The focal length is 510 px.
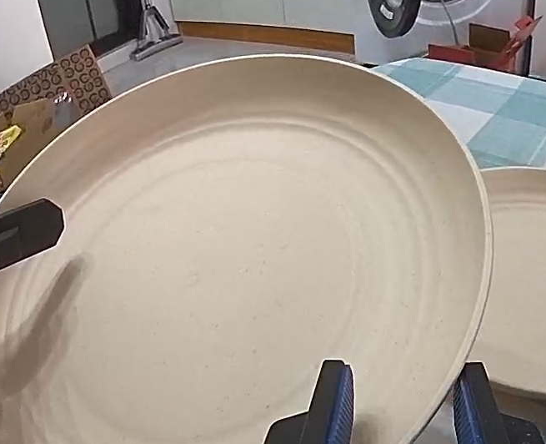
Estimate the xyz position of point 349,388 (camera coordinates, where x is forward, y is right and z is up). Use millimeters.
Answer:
(112, 17, -38)

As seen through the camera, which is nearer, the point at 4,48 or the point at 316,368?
the point at 316,368

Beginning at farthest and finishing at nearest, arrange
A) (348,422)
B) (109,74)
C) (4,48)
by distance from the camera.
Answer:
(109,74)
(4,48)
(348,422)

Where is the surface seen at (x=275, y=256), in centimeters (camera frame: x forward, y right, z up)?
(17.9, 0.1, -1.2)

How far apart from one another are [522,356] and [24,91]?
61.83 inches

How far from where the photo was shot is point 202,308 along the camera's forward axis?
0.570ft

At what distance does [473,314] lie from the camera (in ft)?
0.38

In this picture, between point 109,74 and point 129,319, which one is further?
point 109,74

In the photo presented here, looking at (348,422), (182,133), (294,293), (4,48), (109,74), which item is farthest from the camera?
(109,74)

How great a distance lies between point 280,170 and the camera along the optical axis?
0.665ft

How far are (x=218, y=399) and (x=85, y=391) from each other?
0.05 meters

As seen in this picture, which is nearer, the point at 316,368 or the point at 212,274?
the point at 316,368

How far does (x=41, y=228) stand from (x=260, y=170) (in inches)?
3.64

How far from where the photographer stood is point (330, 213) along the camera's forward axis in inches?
7.17

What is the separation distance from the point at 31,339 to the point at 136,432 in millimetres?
65

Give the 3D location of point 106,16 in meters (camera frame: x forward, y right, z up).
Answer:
(2.279, -0.862, 0.987)

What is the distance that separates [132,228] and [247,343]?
0.08 meters

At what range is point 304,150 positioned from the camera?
204 mm

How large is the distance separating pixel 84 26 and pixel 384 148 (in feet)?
8.00

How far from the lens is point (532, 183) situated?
339mm

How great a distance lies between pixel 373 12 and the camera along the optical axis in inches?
59.88

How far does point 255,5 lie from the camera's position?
6.918ft

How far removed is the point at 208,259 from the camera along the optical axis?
18.7 centimetres
